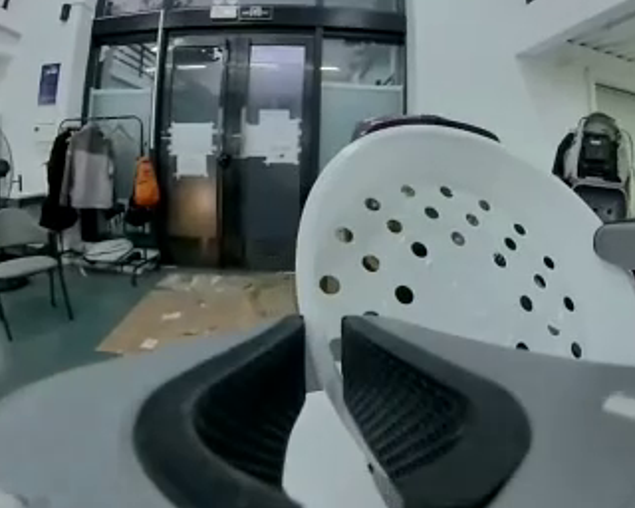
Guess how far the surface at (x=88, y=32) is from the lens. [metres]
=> 2.13 m
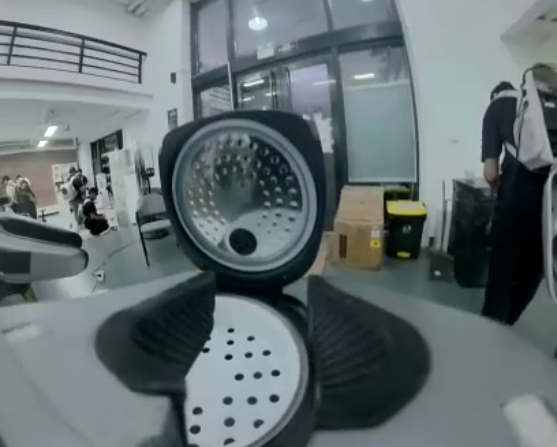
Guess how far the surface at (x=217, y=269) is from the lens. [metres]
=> 0.34 m
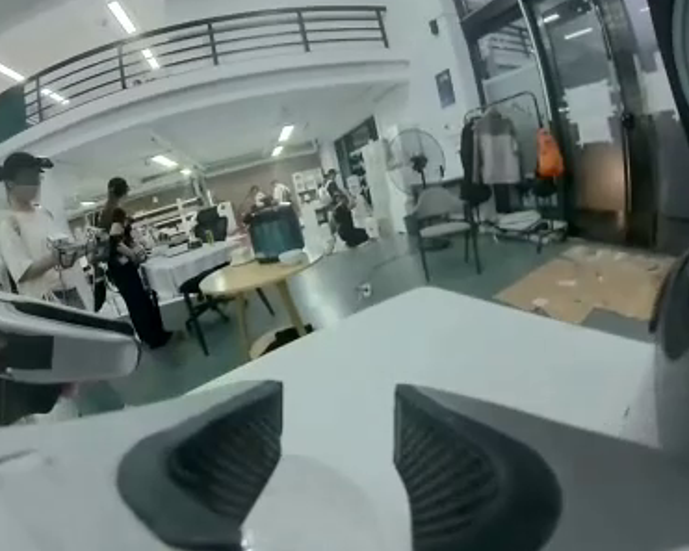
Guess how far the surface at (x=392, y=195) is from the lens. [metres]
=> 4.27 m
